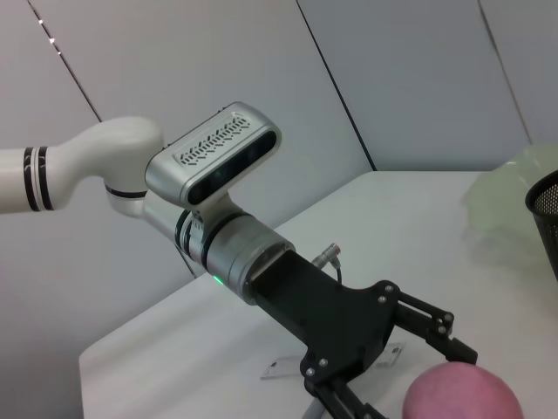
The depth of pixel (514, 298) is 44.3 cm.
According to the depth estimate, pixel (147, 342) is 73.7 cm from the camera.
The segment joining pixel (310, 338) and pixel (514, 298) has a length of 21.1 cm.
